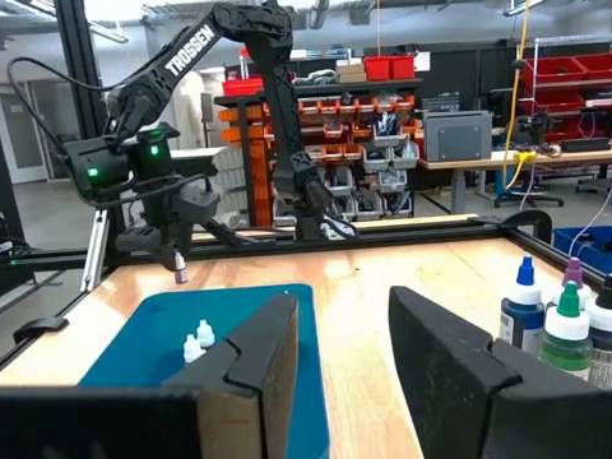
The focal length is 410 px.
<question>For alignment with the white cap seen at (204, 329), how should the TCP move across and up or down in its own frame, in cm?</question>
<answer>The sideways and vertical offset from the gripper's axis to the white cap seen at (204, 329) is 12.2cm to the left and 19.9cm down.</answer>
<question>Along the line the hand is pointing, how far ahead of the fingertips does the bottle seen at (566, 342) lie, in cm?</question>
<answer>The bottle seen at (566, 342): 15.0cm.</answer>
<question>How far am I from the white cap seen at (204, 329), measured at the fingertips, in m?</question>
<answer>I'd put it at 0.365m.</answer>
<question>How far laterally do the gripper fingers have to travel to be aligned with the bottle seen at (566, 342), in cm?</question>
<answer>17.7cm to the right to line up with the bottle seen at (566, 342).</answer>
